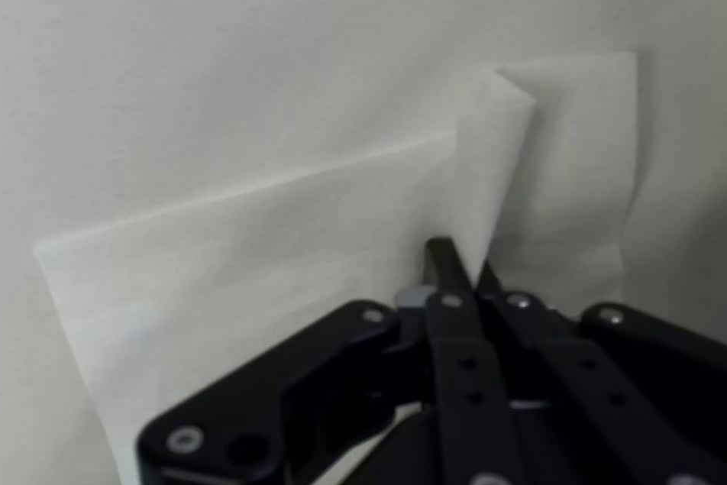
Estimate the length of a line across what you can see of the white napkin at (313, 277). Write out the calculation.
Physical size ≈ 18.0 cm
Edges: (80, 367), (634, 155)
Apparent size = √((634 - 80)² + (367 - 155)²) = 593 px
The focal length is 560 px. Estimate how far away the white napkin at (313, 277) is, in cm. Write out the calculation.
Depth = focal length · physical size / apparent size = 560 · 18.0 / 593 = 17.0 cm
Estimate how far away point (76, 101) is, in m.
0.149
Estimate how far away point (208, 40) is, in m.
0.147
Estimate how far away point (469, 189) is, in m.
0.165
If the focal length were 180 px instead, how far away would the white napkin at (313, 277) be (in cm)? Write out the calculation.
Depth = focal length · physical size / apparent size = 180 · 18.0 / 593 = 5.5 cm
